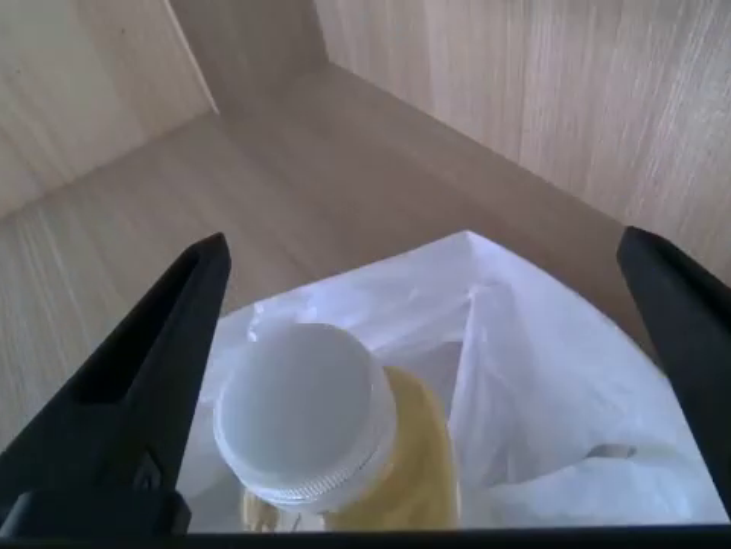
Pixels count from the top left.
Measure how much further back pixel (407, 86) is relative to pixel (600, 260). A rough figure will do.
5 inches.

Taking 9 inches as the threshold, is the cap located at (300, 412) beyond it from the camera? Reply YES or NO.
NO.

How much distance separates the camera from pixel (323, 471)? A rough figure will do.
4 inches.

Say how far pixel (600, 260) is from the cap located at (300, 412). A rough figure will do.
12 inches.

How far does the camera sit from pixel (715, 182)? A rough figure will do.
11 inches.

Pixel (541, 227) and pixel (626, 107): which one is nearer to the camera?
Pixel (626, 107).

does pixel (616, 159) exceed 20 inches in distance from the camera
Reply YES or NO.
NO.

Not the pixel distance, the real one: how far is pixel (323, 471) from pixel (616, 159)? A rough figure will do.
12 inches.

